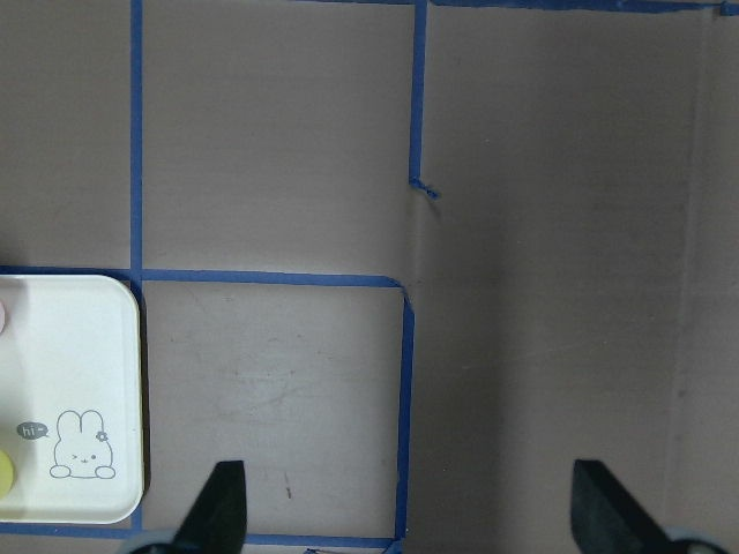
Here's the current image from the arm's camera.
Could you estimate how far the spot at (328, 158) is from the camera (millimeters)? Digits only. Answer: 462
Could you estimate how far the spot at (45, 152) is from the camera (millimeters)? Digits only. Answer: 463
Could you estimate how far the spot at (483, 124) is from the camera (millimeters)? Digits only. Answer: 458
Could you estimate how far the spot at (255, 360) is from the camera (millimeters)? Digits only. Answer: 476
Could you estimate how far the spot at (204, 345) is from the camera (millimeters)? Digits only. Answer: 476
Could you estimate how far the spot at (415, 459) is from the camera (millimeters)? Digits only. Answer: 482
